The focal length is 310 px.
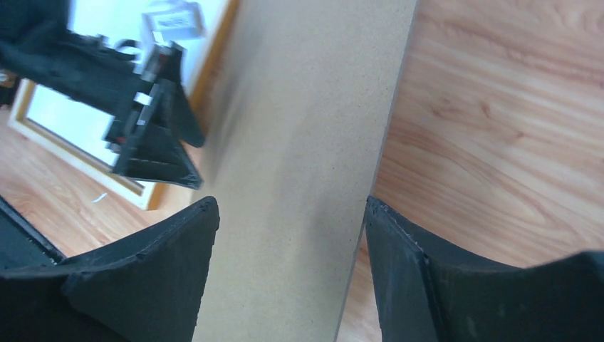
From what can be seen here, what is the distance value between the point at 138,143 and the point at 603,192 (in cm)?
41.2

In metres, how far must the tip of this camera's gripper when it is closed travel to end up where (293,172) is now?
0.201

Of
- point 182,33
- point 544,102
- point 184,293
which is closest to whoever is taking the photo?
point 184,293

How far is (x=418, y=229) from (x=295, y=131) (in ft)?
0.868

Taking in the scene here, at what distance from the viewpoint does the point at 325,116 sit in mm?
342

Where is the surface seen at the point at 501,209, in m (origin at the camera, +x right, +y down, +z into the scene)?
(0.194, 0.038, 0.290)

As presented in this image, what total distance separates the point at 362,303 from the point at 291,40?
31.0 cm

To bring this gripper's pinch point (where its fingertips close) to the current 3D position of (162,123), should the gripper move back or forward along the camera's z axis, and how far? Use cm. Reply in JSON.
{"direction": "forward", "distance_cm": 12.1}

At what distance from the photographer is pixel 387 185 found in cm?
32.5

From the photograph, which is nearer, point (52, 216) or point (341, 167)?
point (341, 167)

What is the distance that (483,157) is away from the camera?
0.298m

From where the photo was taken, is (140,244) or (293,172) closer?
(140,244)

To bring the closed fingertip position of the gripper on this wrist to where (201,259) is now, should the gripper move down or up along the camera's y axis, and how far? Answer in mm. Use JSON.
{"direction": "down", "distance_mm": 20}

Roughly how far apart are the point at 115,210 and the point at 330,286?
1.092 feet

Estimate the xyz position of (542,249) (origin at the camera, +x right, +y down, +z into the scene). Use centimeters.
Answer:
(22.4, 7.3, 27.8)

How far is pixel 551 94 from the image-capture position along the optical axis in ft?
0.930

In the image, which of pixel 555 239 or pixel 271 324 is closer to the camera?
pixel 555 239

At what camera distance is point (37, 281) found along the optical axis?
0.165 feet

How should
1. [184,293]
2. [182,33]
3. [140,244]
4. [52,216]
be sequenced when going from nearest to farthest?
[140,244] < [184,293] < [182,33] < [52,216]

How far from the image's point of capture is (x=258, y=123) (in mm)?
373

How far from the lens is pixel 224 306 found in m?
0.364

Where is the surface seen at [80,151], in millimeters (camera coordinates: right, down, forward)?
(-336, -28, 466)

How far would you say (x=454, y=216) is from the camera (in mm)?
303

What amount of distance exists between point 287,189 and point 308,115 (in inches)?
3.47

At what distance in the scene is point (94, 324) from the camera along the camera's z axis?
0.211ft

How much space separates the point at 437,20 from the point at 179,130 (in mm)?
322

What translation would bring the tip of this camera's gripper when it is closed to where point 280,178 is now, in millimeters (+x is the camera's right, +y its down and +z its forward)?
(-15, -7, 206)
